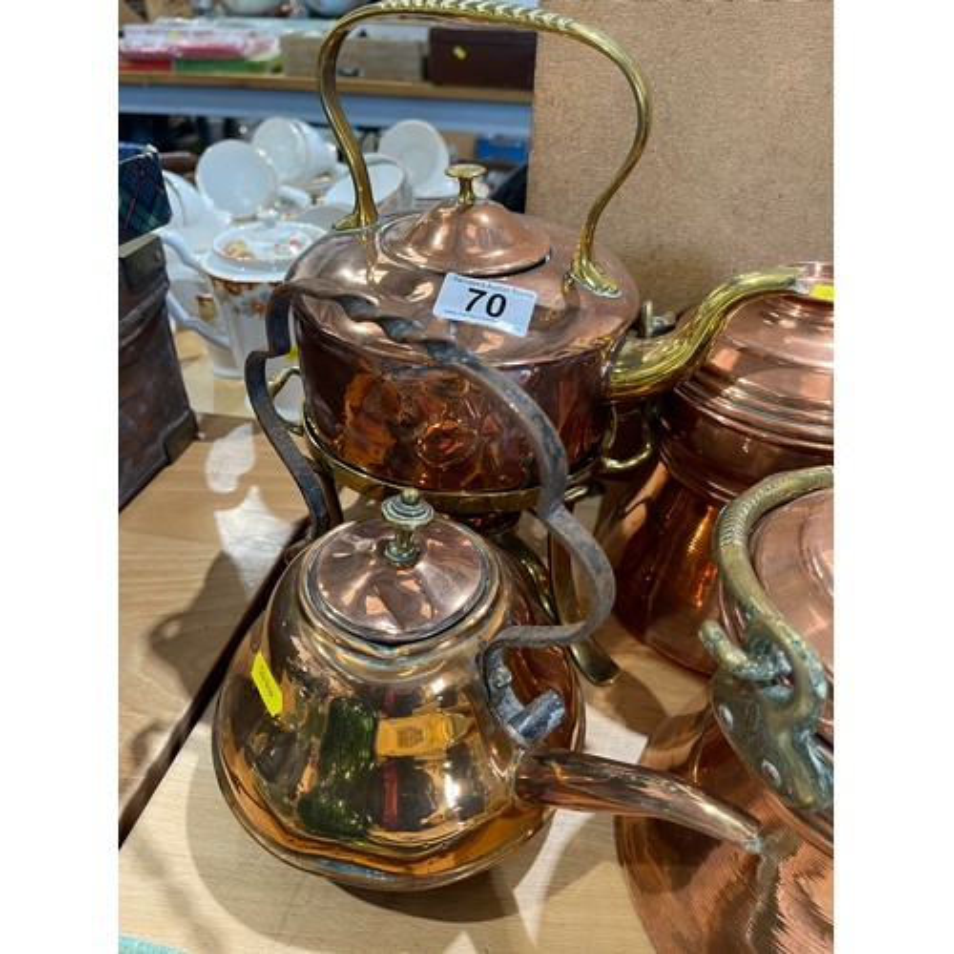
How far off is the point at (359,680) from whoever took this picture?
About 679 mm.
How far back from the lens is the teapot lid at pixel (397,573)?
Maybe 695 mm.
Which of the brass ornate handle at pixel (767,657) or the point at (663,558) is the shorter distance from the camera?
The brass ornate handle at pixel (767,657), by the look of it.
Is the point at (479,245) nearer to the camera than the point at (386,809), or the other way round?
The point at (386,809) is closest.
Give the depth of the copper kettle at pixel (424,691) relative to the camera.
The copper kettle at pixel (424,691) sits about 679 mm away.
Could you tell me how far apart the copper kettle at pixel (424,691) and the teapot lid at pixel (397,573) really are?
The distance is about 62 mm.
